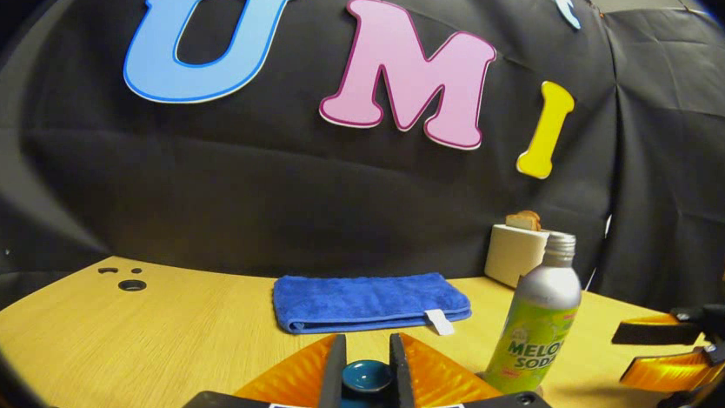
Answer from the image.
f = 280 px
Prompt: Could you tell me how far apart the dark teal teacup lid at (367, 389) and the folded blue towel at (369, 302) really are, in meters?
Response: 0.293m

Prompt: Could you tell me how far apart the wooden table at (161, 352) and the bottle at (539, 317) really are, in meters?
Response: 0.363m

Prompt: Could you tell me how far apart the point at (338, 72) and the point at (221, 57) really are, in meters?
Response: 0.227m

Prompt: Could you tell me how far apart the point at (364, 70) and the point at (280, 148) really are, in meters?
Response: 0.231m

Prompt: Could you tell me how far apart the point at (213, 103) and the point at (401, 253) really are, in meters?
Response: 0.502m

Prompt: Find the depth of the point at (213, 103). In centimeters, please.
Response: 42.6cm

